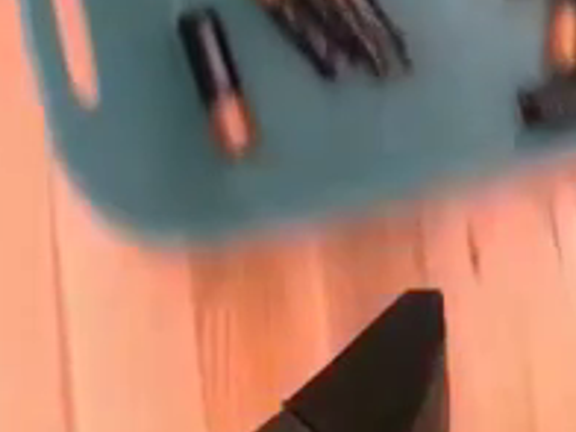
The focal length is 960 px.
Find the distance between pixel (51,30) and the camera. [millimeters] A rough figure will do. Leave out the unit. 263
Camera distance of pixel (515,16)? [millimeters] A rough figure will do. Leave out the unit. 299
Less than 400 millimeters from the camera: is that where pixel (327,151) is? True or false? true
How far does the camera sit from pixel (389,54)? [millimeters] A rough figure will do. Leave out the unit. 304
depth from camera for pixel (321,342)
[millimeters] A rough figure will do. Leave out the unit. 309
Kindly provide the distance between pixel (327,151) and pixel (515,16). [millimeters] A rough figure will do. Leave out the unit. 75
